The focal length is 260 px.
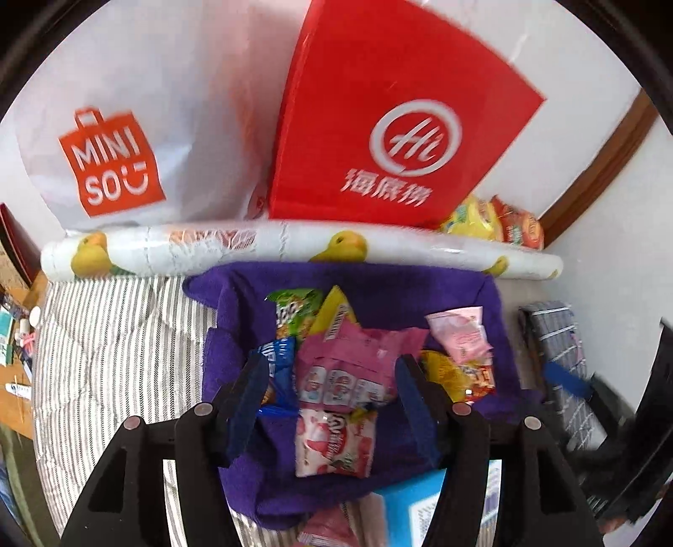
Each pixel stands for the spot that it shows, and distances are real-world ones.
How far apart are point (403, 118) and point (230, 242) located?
0.17 m

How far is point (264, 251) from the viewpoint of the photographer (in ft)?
0.70

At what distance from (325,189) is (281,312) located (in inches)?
4.96

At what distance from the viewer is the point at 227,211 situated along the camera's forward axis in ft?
0.75

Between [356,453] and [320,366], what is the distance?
0.09 m

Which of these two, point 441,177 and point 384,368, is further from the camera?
point 441,177

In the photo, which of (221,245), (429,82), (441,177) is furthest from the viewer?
(441,177)

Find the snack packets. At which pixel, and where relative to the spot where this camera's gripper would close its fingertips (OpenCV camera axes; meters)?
[349,362], offset (0.013, 0.014, 0.047)

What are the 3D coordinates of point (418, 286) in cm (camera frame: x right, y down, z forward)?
(10.1, -0.7, 29.1)

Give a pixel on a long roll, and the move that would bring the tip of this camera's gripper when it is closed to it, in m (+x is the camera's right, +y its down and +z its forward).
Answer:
[261,248], offset (-0.059, -0.072, 0.080)

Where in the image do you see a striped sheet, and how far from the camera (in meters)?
(118, 337), 0.184 meters

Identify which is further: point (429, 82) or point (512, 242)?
point (512, 242)

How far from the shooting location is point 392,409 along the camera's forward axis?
0.749 feet

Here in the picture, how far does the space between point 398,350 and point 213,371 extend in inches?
5.63

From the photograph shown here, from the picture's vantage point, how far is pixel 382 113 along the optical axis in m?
0.17

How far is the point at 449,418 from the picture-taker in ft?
0.23

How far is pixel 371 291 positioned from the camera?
27.5 cm

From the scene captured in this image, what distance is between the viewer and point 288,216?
0.27 metres

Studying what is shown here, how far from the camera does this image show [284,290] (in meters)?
0.23

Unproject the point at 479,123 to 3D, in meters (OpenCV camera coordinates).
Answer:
(0.134, -0.153, 0.169)
